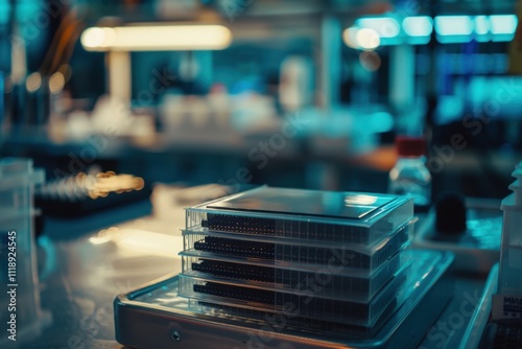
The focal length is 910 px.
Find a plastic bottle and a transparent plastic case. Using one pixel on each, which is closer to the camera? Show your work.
Plastic bottle: pixel (411, 171), depth ≈ 97.4 cm
Transparent plastic case: pixel (297, 252), depth ≈ 59.1 cm
Comparison: 59.1 < 97.4
Closer to the camera: transparent plastic case
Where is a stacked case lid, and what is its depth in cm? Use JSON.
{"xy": [299, 254], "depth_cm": 59.0}
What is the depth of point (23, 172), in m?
0.78
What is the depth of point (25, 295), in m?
0.72
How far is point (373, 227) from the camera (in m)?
0.58
